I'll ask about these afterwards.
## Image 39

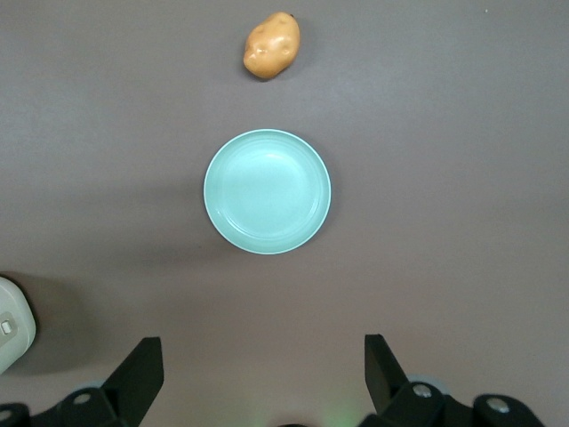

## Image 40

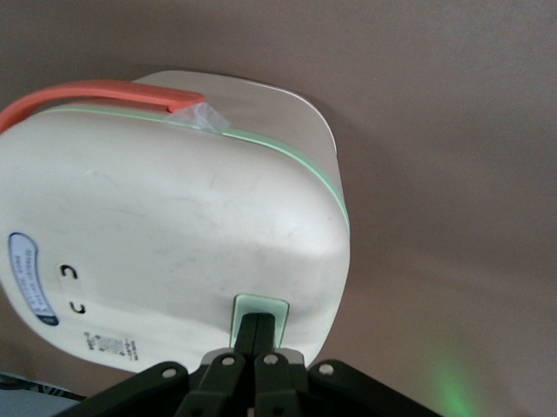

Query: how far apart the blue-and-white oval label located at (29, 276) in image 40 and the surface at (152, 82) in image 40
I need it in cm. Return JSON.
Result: {"answer_cm": 14.9}
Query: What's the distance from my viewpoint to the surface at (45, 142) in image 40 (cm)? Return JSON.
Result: {"answer_cm": 13.5}
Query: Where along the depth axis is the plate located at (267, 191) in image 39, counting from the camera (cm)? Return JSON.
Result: {"answer_cm": 54.6}
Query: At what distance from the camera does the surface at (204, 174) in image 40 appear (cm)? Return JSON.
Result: {"answer_cm": 13.4}
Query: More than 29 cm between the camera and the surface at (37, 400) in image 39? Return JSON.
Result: {"answer": true}
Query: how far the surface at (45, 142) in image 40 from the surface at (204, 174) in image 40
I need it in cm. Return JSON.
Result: {"answer_cm": 6.6}
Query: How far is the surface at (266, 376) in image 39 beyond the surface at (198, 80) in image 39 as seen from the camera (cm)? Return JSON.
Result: {"answer_cm": 12.8}
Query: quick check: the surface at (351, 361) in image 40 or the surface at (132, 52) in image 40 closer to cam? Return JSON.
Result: {"answer": "surface at (132, 52) in image 40"}
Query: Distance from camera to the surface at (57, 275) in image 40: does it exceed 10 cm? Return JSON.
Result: {"answer": true}
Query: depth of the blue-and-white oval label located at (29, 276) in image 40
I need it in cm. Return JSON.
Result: {"answer_cm": 16.4}
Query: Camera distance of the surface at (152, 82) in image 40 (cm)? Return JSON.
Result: {"answer_cm": 24.0}
